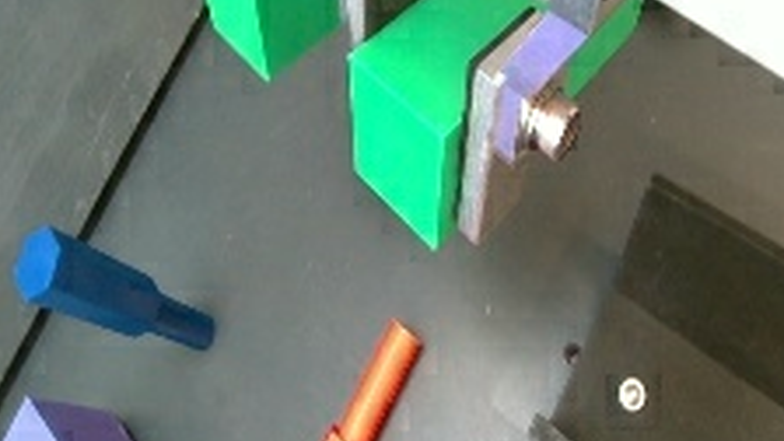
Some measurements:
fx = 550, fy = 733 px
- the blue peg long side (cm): 9.3
